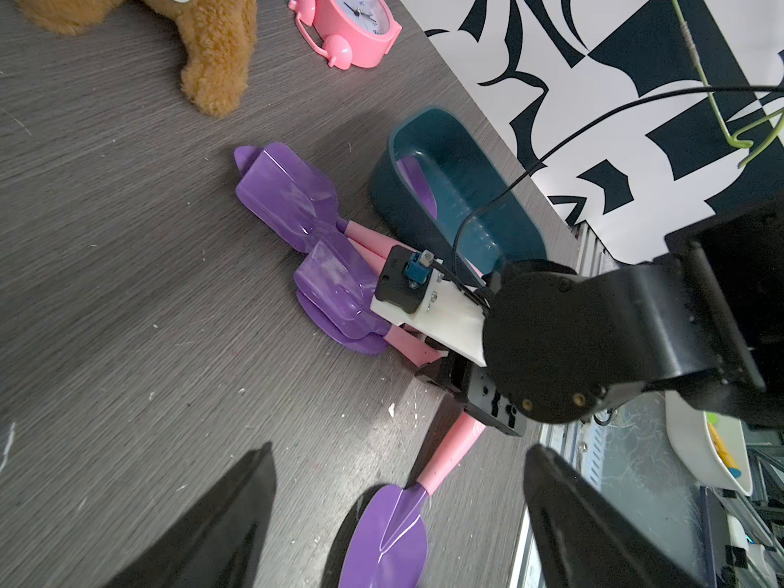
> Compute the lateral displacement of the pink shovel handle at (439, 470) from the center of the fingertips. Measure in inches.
Right by 1.6 in.
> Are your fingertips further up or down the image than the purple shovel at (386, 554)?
Up.
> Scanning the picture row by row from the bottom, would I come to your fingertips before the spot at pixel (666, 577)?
No.
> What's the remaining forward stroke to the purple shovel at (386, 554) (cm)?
7.7 cm.
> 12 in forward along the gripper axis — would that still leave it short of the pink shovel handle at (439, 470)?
No.
